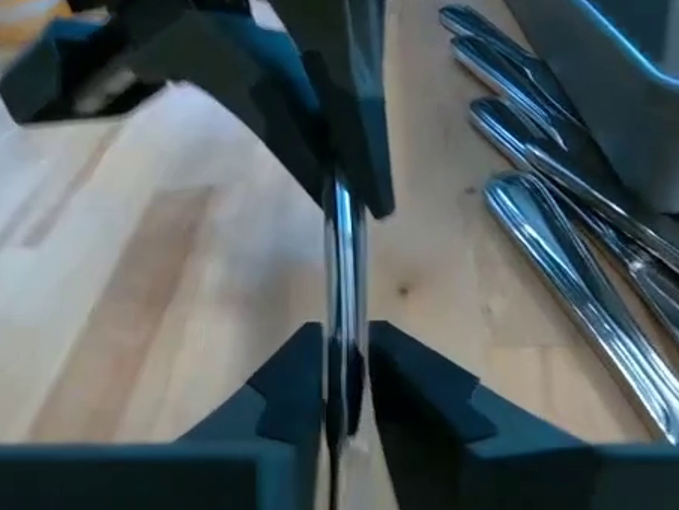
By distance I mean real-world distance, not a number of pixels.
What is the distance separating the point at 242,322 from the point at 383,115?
78mm

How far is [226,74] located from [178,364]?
0.09m

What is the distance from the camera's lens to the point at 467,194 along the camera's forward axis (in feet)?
0.61

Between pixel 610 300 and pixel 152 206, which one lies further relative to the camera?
pixel 152 206

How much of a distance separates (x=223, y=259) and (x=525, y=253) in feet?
0.34

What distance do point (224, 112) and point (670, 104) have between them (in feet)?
0.69

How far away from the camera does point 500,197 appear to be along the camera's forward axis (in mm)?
176

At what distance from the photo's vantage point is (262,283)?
0.548 ft

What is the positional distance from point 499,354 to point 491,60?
0.554ft

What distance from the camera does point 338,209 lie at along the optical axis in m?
0.12

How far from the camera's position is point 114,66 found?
0.505 feet

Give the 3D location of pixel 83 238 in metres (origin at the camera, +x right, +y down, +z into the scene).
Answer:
(-0.111, -0.007, 0.202)

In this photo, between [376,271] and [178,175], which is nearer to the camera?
[376,271]

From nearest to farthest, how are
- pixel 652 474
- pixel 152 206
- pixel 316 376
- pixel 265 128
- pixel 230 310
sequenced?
pixel 652 474
pixel 316 376
pixel 265 128
pixel 230 310
pixel 152 206

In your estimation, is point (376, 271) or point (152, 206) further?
point (152, 206)

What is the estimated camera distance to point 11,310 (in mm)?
175

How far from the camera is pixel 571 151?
0.18 metres

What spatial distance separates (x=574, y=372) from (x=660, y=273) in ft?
0.14

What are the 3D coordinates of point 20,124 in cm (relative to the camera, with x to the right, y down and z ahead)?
(-10.4, -4.3, 15.1)

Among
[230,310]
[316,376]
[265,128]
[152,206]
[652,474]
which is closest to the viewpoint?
[652,474]

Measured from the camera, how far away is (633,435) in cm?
11.6

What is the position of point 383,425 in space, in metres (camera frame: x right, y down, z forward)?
(0.008, 0.032, 0.091)

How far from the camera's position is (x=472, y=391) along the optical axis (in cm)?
7.2
